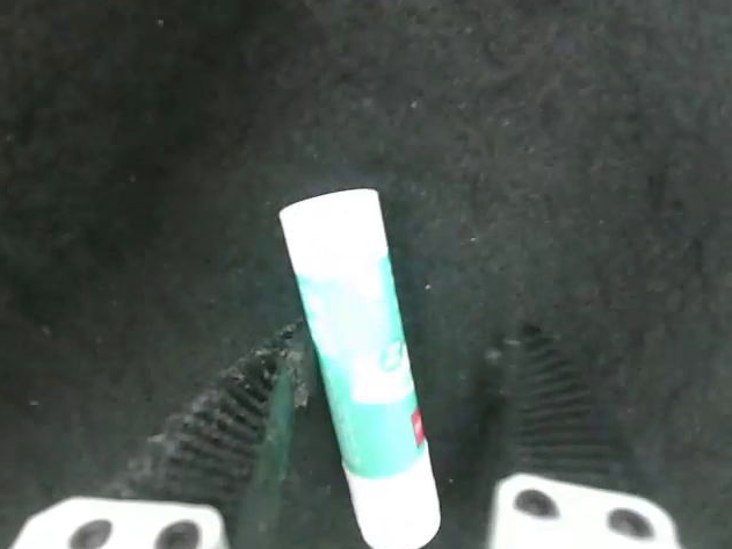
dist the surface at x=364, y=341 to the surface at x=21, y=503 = 10 centimeters
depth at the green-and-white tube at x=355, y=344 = 12 centimeters
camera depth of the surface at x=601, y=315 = 14 centimeters
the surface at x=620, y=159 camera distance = 13 centimeters
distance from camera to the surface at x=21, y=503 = 14 centimeters
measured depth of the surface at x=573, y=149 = 12 centimeters
